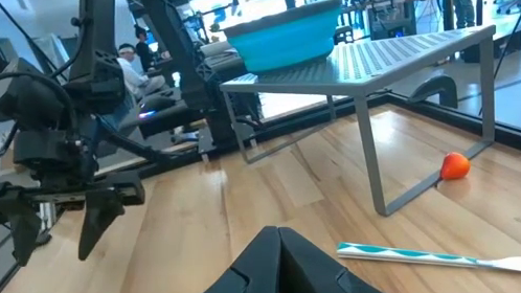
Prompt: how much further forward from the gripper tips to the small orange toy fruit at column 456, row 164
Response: approximately 289 millimeters

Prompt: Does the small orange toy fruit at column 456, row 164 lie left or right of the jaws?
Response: right

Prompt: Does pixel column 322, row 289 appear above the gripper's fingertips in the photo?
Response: no

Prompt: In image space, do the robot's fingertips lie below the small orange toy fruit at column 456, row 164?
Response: yes

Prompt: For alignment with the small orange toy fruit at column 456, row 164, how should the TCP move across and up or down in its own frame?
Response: right 236 millimeters, down 68 millimeters

